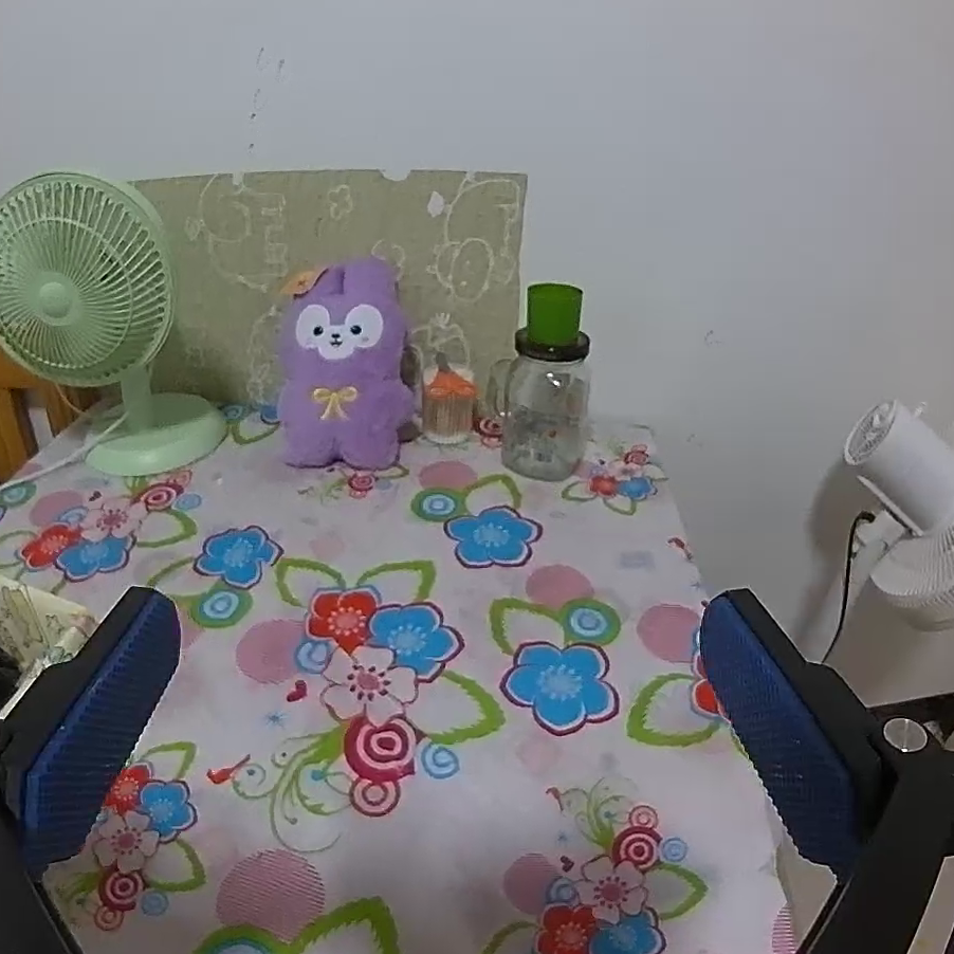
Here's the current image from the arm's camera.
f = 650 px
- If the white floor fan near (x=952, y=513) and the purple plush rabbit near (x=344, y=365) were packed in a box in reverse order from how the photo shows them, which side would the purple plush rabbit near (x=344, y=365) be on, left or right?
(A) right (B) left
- A
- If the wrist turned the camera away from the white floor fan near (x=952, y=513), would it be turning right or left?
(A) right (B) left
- B
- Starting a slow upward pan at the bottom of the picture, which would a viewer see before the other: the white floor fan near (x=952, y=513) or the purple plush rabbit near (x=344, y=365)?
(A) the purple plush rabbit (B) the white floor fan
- B
